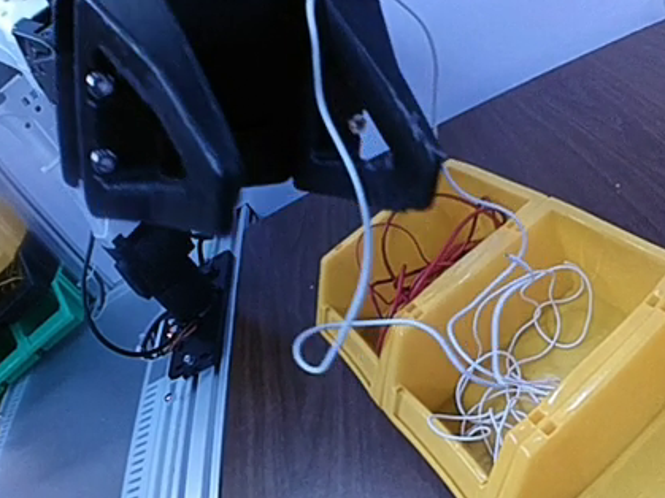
Between point (599, 122) and point (489, 126), the one more in the foreground is point (599, 122).
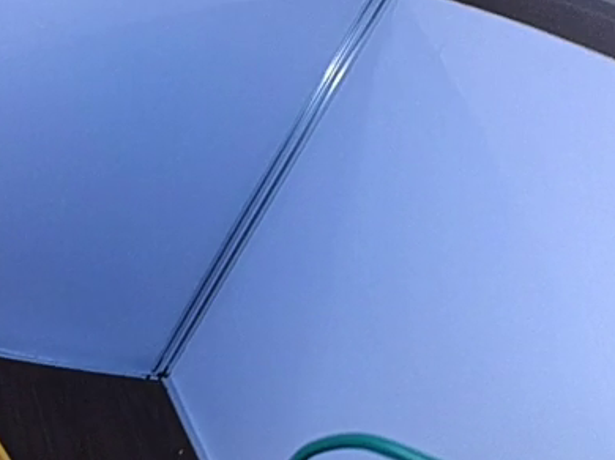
Between point (603, 32) and point (499, 55), the one more in the foreground is point (499, 55).
